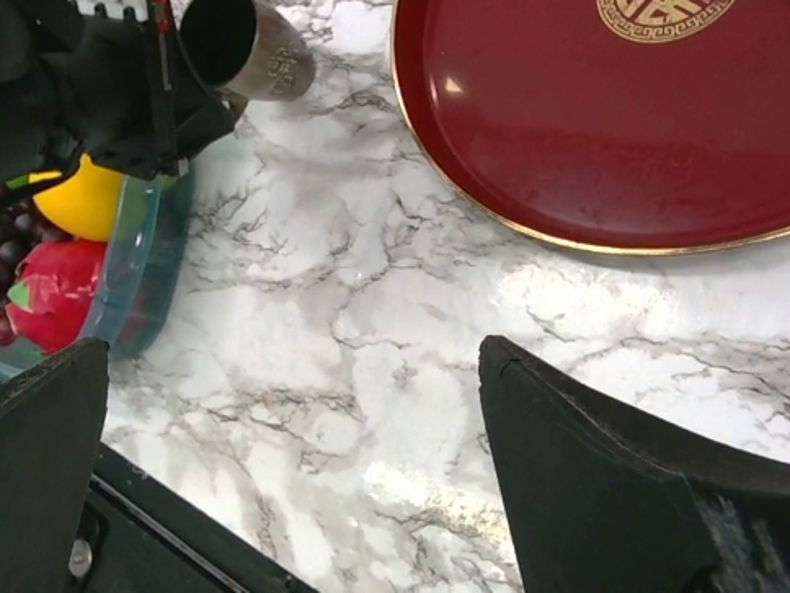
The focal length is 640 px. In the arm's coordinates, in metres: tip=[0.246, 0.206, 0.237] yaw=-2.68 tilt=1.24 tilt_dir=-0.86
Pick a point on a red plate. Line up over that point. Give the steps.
Red plate: pixel (612, 53)
Spot straight below the gripper: (562, 407)
Offset right in the picture ≈ 0.051 m
Offset up in the picture ≈ 0.181 m
Picture right, in the arm's axes = (cos(yaw), sin(yaw)) = (cos(-2.68), sin(-2.68)) = (-0.895, -0.445)
Picture up, in the arm's axes = (-sin(yaw), cos(yaw)) = (0.445, -0.895)
Move = offset right * picture right + offset up * picture up = 0.051 * (-0.895, -0.445) + 0.181 * (0.445, -0.895) = (0.035, -0.185) m
Target = tip + move = (0.246, 0.206) + (0.035, -0.185) = (0.281, 0.021) m
Length of the move = sqrt(0.035^2 + (-0.185)^2) = 0.188 m
Lined up to begin with (within 0.02 m)? 0.188 >= 0.02, so no
